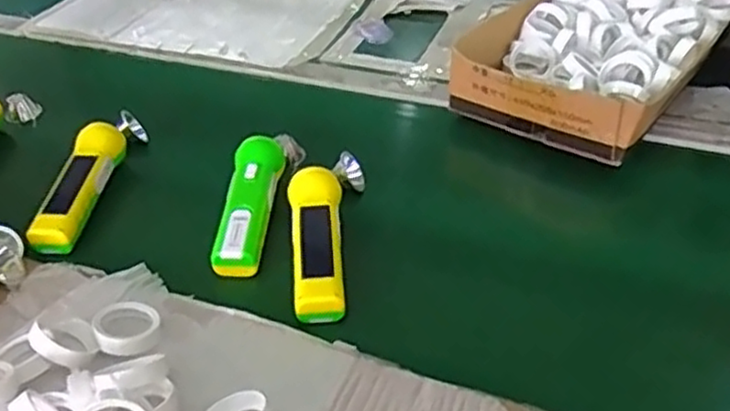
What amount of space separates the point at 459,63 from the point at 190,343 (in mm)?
388

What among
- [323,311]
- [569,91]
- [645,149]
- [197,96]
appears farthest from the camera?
[197,96]

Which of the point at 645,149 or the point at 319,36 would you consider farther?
the point at 319,36

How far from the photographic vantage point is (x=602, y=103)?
2.201 ft

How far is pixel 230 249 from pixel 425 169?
265mm

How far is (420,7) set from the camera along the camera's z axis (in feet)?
3.175

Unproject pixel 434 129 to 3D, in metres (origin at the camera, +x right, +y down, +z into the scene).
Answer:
(0.078, -0.086, 0.809)

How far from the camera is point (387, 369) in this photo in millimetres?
549

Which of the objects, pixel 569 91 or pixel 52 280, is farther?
pixel 569 91

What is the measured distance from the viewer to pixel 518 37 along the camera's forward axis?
2.723 ft

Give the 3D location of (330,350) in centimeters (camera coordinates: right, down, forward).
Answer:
(-2.7, 11.6, 56.5)

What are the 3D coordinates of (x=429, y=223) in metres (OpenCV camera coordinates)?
(0.071, 0.020, 0.781)

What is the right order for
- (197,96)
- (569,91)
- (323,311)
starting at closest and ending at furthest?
(323,311), (569,91), (197,96)

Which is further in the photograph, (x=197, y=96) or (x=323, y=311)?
(x=197, y=96)

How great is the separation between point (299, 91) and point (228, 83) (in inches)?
3.71

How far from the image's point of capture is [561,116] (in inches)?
27.37

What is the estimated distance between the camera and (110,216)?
736 mm

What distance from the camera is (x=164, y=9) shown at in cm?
99.4

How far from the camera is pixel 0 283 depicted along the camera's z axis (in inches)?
24.38

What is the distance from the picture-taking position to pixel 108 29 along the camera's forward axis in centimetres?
97.0

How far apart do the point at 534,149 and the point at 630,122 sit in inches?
5.47

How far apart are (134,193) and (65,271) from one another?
0.149 meters

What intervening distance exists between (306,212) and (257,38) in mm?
368
